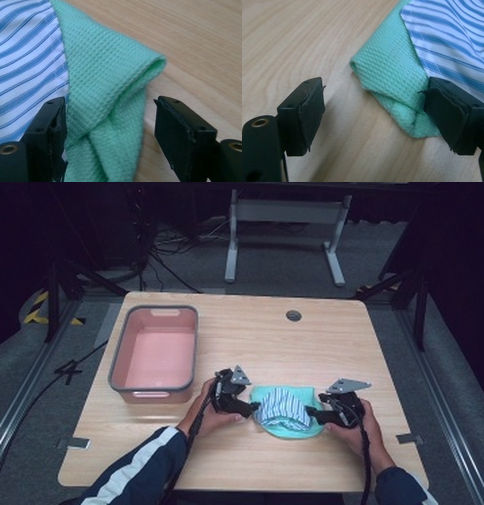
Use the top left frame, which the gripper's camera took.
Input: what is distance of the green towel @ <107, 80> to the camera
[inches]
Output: 3.8in
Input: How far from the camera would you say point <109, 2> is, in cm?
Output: 16.3cm
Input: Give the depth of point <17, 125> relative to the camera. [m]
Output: 0.088m
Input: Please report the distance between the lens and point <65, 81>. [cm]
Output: 9.8cm
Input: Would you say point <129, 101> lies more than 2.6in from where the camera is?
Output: yes
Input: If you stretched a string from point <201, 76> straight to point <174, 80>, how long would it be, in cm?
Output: 1.8cm
